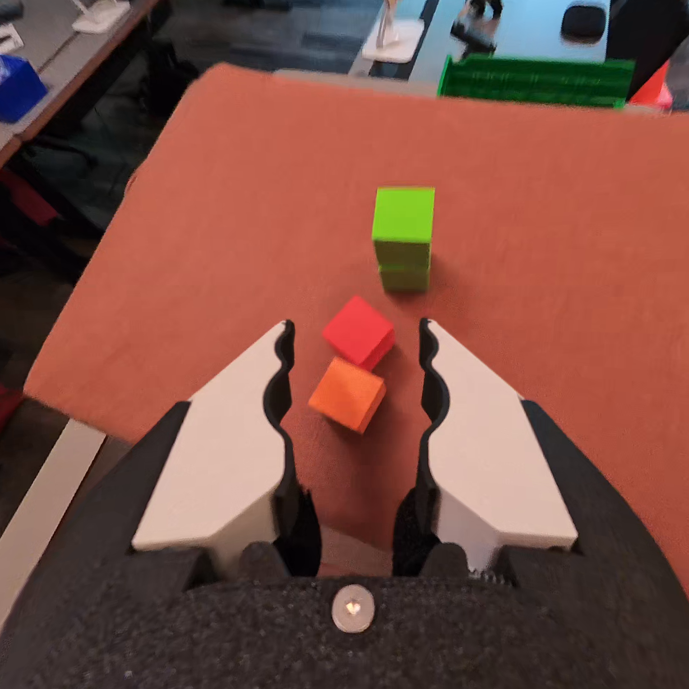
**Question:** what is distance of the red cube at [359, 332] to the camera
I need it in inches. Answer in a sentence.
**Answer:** The camera sees the red cube at [359, 332] at a depth of 6.7 in.

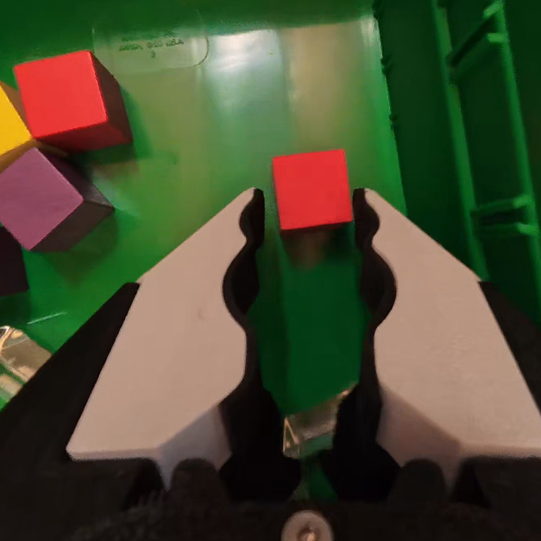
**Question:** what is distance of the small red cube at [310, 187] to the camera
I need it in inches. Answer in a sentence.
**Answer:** The camera sees the small red cube at [310, 187] at a depth of 5.8 in.

